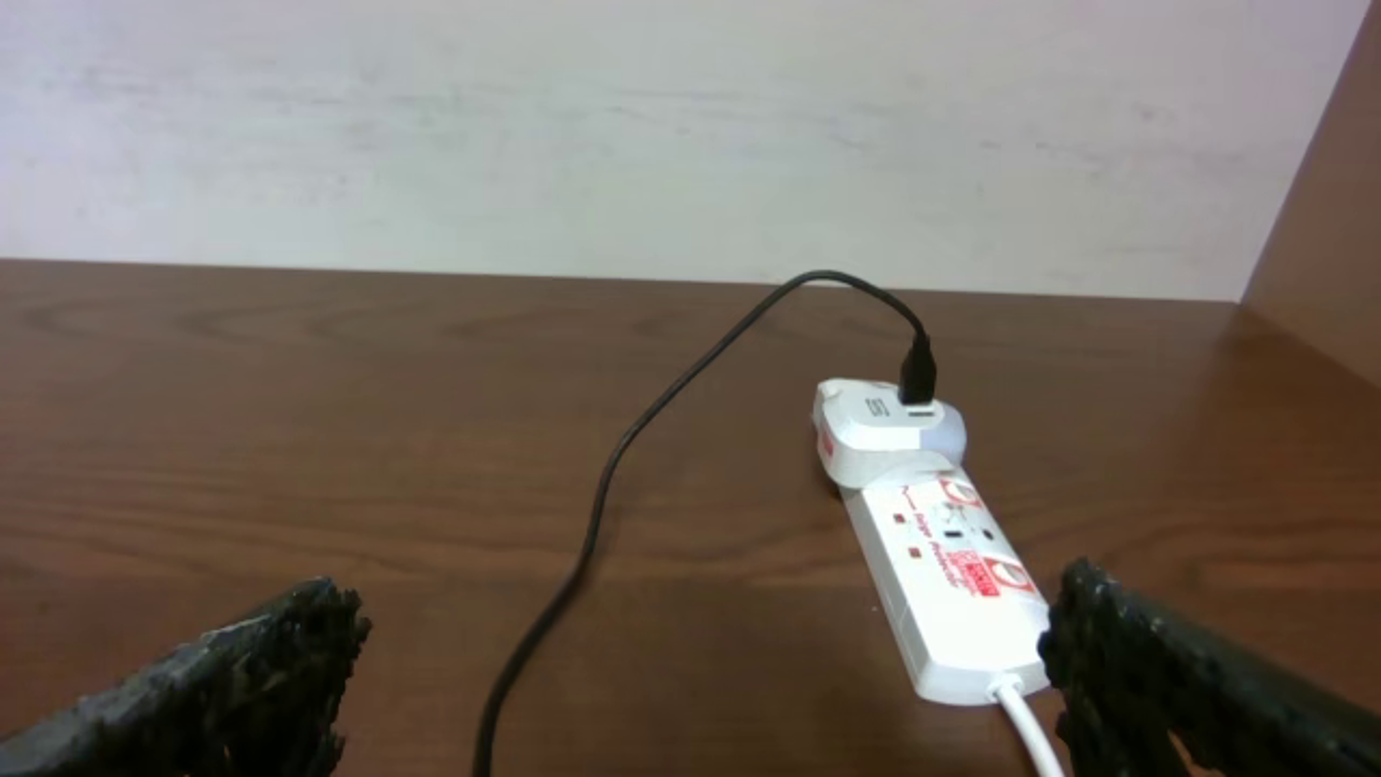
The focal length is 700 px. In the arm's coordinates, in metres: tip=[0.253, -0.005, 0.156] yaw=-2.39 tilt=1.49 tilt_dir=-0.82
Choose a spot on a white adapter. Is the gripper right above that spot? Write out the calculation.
White adapter: at (885, 421)
Where the gripper would land: below the picture
Gap right in the picture ≈ 0.099 m
Gap up in the picture ≈ 0.224 m
Picture right, in the arm's axes = (cos(yaw), sin(yaw)) = (cos(-2.39), sin(-2.39)) = (-0.731, -0.683)
Picture up, in the arm's axes = (-sin(yaw), cos(yaw)) = (0.683, -0.731)
Move = gap right × picture right + gap up × picture up = 0.099 × (-0.731, -0.683) + 0.224 × (0.683, -0.731) = (0.081, -0.231) m
Target = tip + move = (0.253, -0.005) + (0.081, -0.231) = (0.334, -0.236) m
Length of the move = √(0.081² + (-0.231)²) = 0.245 m
Lined up (within 0.02 m)? 0.245 ≥ 0.02, so no
